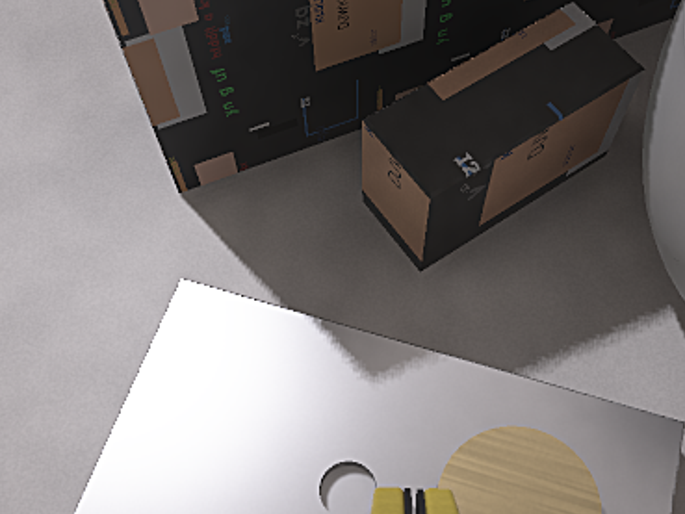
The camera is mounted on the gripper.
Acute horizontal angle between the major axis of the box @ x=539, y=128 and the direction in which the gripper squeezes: 36°
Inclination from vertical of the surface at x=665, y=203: 10°
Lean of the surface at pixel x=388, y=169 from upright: 0°
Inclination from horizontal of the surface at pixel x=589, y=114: 89°
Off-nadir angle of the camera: 29°
